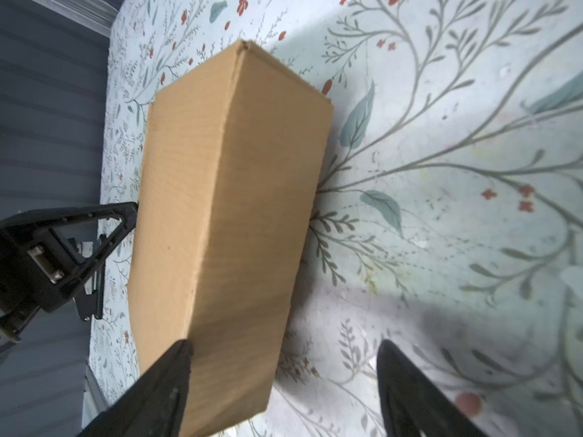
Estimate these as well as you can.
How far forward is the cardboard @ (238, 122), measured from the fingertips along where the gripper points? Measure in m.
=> approximately 0.032 m
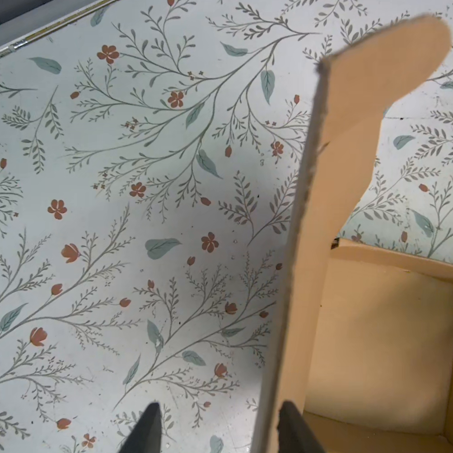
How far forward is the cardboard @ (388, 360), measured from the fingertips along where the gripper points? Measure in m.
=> approximately 0.149 m
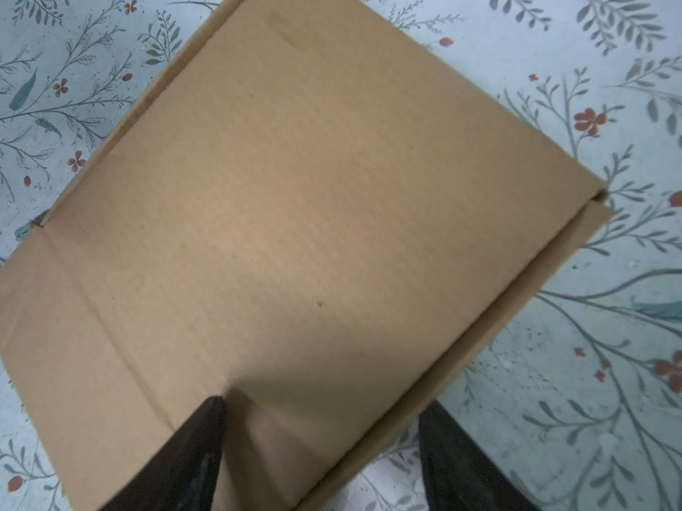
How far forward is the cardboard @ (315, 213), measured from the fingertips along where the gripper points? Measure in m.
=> approximately 0.033 m
